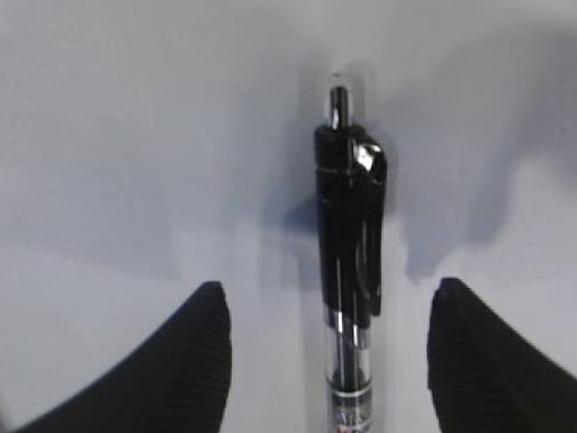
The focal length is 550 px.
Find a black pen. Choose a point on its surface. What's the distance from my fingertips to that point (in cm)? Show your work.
Where the fingertips would meet: pixel (326, 296), depth ~ 12.1 cm
Black pen: pixel (350, 269), depth ~ 12.6 cm
Ahead = object depth - fingertip depth = 12.6 - 12.1 = 0.5 cm
Right of the fingertips ~ 0.5 cm
Down from the fingertips ~ -0.5 cm
Distance = sqrt(ahead**2 + right**2 + down**2) = sqrt(0.5**2 + 0.5**2 + (-0.5)**2) = 0.9 cm
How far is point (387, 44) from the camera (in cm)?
11.6
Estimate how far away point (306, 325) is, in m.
0.142
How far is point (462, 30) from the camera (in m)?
0.115
